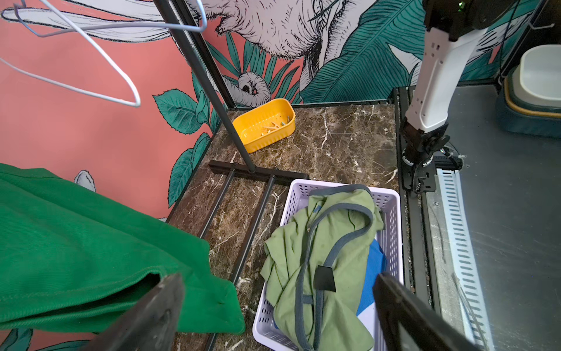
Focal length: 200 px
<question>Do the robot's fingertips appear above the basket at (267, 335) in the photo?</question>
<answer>yes</answer>
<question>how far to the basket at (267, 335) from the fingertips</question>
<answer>about 38.5 cm</answer>
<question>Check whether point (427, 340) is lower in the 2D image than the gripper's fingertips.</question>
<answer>yes</answer>
